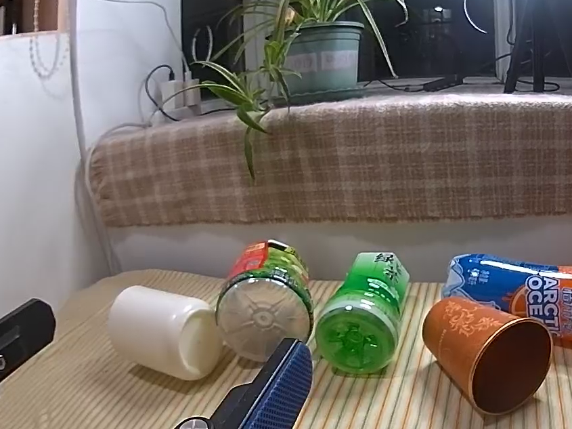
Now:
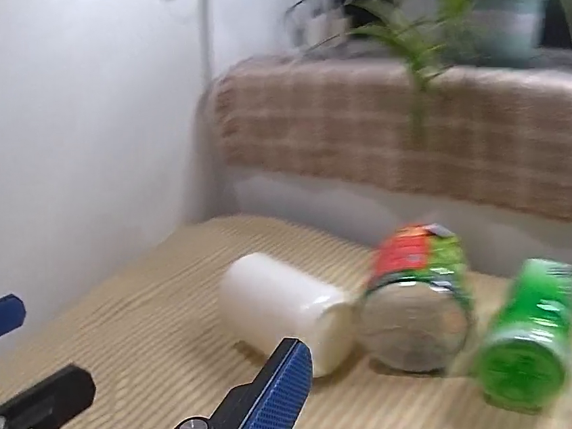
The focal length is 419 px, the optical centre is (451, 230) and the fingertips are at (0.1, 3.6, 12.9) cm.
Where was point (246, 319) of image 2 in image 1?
[133, 340]
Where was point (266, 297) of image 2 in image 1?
[145, 315]
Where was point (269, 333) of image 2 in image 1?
[154, 348]
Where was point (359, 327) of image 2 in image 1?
[220, 329]
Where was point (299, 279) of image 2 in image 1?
[168, 297]
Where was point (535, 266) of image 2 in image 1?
[362, 257]
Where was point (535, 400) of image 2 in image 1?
[374, 364]
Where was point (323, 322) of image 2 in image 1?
[189, 328]
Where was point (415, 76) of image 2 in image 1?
[246, 119]
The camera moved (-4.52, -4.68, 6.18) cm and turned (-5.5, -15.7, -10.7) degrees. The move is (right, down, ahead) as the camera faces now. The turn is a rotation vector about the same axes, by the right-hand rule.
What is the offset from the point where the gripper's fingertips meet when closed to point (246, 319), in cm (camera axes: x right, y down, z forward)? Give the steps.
Match in image 1: (133, 340)
Lens distortion: noticeable, but triangulation still works here
Without the rotation = (133, 340) rotated by (5.5, 15.7, 10.7) degrees = (280, 244)
Disparity in y = 244 - 319 = -75 px
Pixels from centre = 244 - 230 = 14 px
Depth = (focal length * move down - pixels from centre * move ahead) / disparity = (419 * (-4.68) - 14 * 6.18) / (-75) = (-1960.92 - 86.52) / (-75) = -2047.44 / (-75) = 27.3 cm
Right of the camera ~ -14.9 cm
Down from the camera ~ 6.5 cm
Offset = (right, down, depth) - fingertips = (-14.9, 6.5, 27.3) - (0.1, 3.6, 12.9) = (-15.0, 2.9, 14.4) cm
Would closing now pinch that exact spot? no
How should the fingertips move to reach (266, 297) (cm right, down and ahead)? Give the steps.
Match in image 1: (145, 315)
Lens distortion: noticeable, but triangulation still works here
Without the rotation = (145, 315) rotated by (5.5, 15.7, 10.7) degrees = (291, 225)
Disparity in y = 225 - 297 = -72 px
Pixels from centre = 225 - 230 = -5 px
Depth = (focal length * move down - pixels from centre * move ahead) / disparity = (419 * (-4.68) - (-5) * 6.18) / (-72) = (-1960.92 - (-30.9)) / (-72) = -1930.02 / (-72) = 26.8 cm
Right of the camera ~ -12.9 cm
Down from the camera ~ 4.6 cm
Offset = (right, down, depth) - fingertips = (-12.9, 4.6, 26.8) - (0.1, 3.6, 12.9) = (-13.0, 1.0, 13.9) cm
Would closing now pinch that exact spot? no
